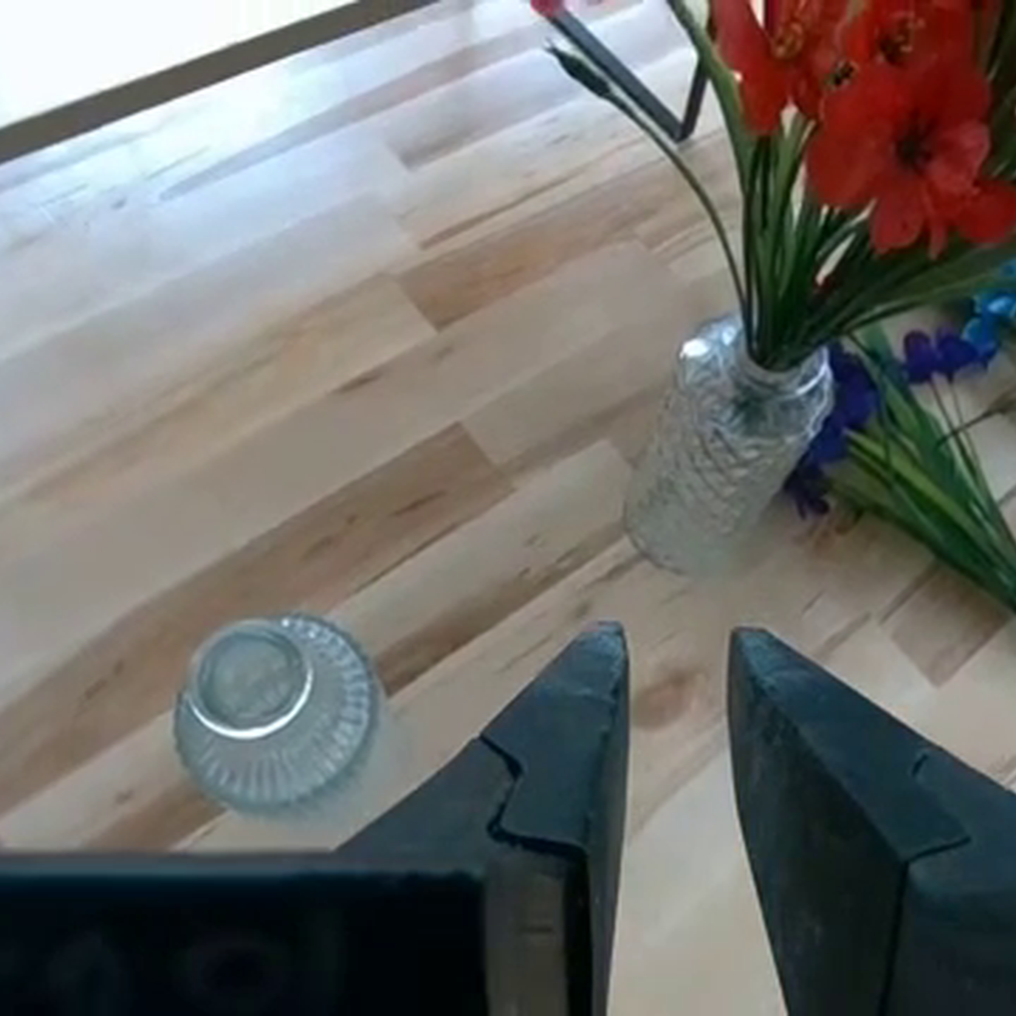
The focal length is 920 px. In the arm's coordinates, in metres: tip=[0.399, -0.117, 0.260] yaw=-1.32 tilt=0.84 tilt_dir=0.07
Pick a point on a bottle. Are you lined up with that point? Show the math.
Bottle: at (272, 715)
Where the gripper would land if lowered vertically: (501, 878)
Gap right in the image ≈ -0.073 m
Gap up in the image ≈ 0.031 m
Image right, in the arm's axes = (cos(yaw), sin(yaw)) = (cos(-1.32), sin(-1.32)) = (0.248, -0.969)
Image up, in the arm's axes = (-sin(yaw), cos(yaw)) = (0.969, 0.248)
Move = gap right × image right + gap up × image up = -0.073 × (0.248, -0.969) + 0.031 × (0.969, 0.248) = (0.012, 0.078) m
Goal = tip + move = (0.399, -0.117) + (0.012, 0.078) = (0.411, -0.039) m
Length of the move = √(0.012² + 0.078²) = 0.079 m
Lined up (within 0.02 m)? 0.079 ≥ 0.02, so no
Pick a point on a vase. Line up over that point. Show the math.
Vase: at (726, 450)
Where the gripper would land if lowered vertically: (501, 878)
Gap right in the image ≈ 0.055 m
Gap up in the image ≈ 0.118 m
Image right, in the arm's axes = (cos(yaw), sin(yaw)) = (cos(-1.32), sin(-1.32)) = (0.248, -0.969)
Image up, in the arm's axes = (-sin(yaw), cos(yaw)) = (0.969, 0.248)
Move = gap right × image right + gap up × image up = 0.055 × (0.248, -0.969) + 0.118 × (0.969, 0.248) = (0.128, -0.024) m
Goal = tip + move = (0.399, -0.117) + (0.128, -0.024) = (0.527, -0.141) m
Length of the move = √(0.128² + (-0.024)²) = 0.130 m
Lined up to begin with (within 0.02 m)? 0.130 ≥ 0.02, so no
